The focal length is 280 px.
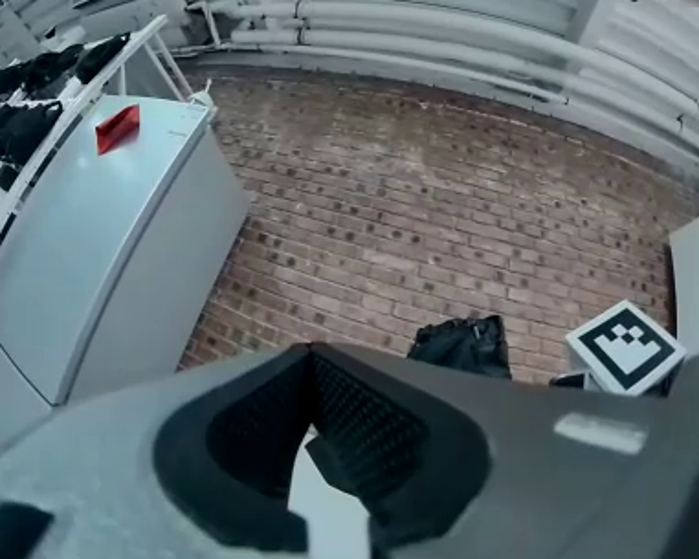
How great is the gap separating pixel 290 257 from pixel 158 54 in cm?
124.5

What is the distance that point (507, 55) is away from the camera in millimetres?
1040

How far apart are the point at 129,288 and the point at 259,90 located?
1.439 metres

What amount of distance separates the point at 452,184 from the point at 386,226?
1.246 feet

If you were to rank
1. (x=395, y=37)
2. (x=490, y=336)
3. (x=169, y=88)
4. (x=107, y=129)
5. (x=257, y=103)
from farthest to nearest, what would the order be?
(x=257, y=103), (x=395, y=37), (x=169, y=88), (x=107, y=129), (x=490, y=336)

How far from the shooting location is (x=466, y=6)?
3.479ft

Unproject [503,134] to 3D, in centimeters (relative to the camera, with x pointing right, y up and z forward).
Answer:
(84.4, 71.1, 126.2)

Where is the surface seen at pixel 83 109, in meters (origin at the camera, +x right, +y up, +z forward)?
(-0.952, 0.565, 0.581)

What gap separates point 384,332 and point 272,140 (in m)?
1.077

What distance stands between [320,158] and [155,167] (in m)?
0.844

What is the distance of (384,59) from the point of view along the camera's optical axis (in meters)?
1.179

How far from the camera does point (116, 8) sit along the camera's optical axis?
93.8 cm

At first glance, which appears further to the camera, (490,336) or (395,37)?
(395,37)

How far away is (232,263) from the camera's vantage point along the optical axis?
3.672 feet

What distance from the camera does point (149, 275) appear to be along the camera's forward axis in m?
0.630

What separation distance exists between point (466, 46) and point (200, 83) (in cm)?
172.1

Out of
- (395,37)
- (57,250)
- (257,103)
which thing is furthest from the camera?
(257,103)

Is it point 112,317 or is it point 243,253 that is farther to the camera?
point 243,253

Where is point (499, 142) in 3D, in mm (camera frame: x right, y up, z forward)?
(803, 661, 1251)

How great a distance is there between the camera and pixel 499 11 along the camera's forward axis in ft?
3.401

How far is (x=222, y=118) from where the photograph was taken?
51.77 inches

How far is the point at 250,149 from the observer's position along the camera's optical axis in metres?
1.257

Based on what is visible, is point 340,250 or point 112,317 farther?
point 340,250
